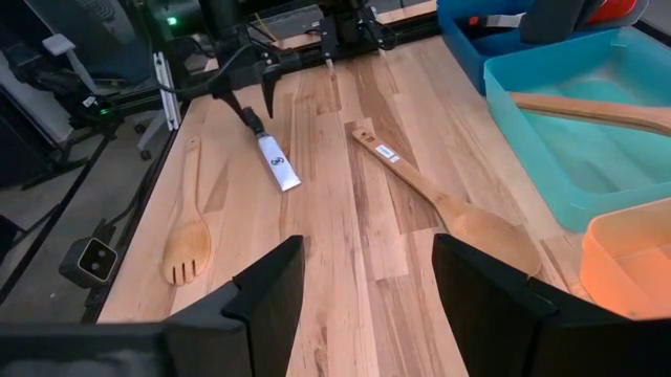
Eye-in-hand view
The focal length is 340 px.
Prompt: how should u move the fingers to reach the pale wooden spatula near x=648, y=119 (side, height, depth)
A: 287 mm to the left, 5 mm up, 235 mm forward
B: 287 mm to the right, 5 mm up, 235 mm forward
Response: B

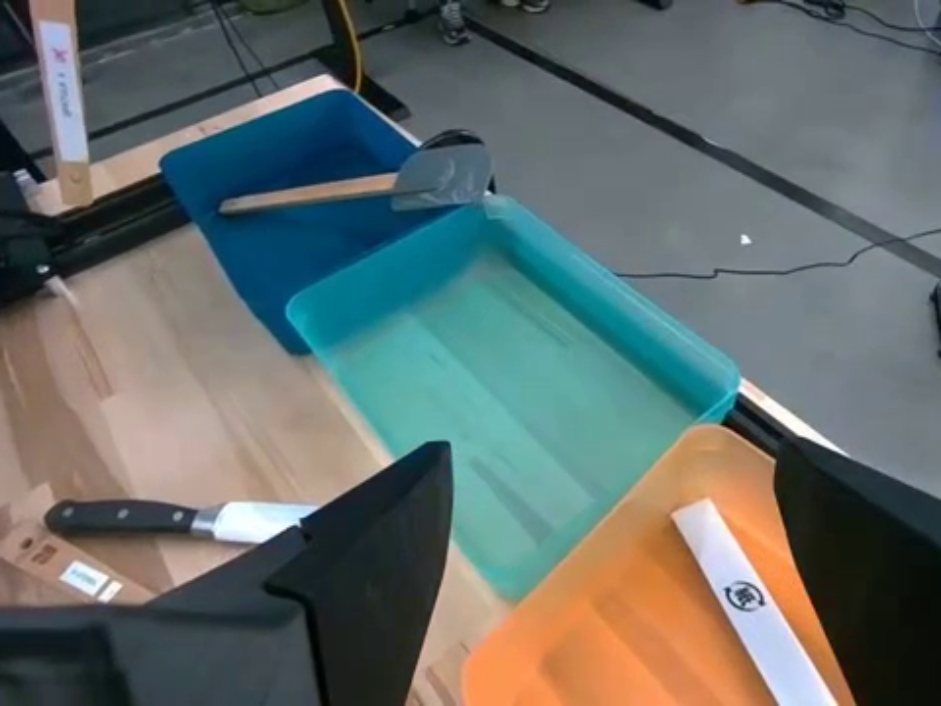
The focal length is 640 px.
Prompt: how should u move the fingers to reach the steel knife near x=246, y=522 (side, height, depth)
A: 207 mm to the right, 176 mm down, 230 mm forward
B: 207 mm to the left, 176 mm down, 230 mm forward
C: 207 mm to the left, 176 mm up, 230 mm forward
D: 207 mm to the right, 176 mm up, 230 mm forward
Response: B

